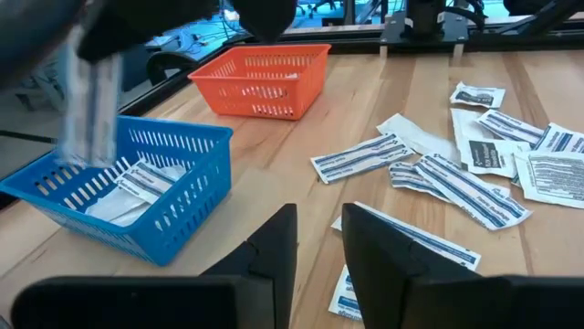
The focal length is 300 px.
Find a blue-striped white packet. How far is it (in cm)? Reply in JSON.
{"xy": [512, 129], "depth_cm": 26.8}
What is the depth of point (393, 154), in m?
0.270
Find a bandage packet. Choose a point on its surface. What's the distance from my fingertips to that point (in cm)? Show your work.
Where the fingertips would meet: pixel (321, 219), depth ~ 11.0 cm
Bandage packet: pixel (380, 151), depth ~ 27.8 cm
Ahead = object depth - fingertip depth = 27.8 - 11.0 = 16.8 cm
Right of the fingertips ~ 7.1 cm
Down from the fingertips ~ -3.4 cm
Straight-line distance = sqrt(ahead**2 + right**2 + down**2) = sqrt(16.8**2 + 7.1**2 + (-3.4)**2) = 18.6 cm
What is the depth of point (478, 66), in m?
0.394
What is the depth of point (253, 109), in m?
0.360
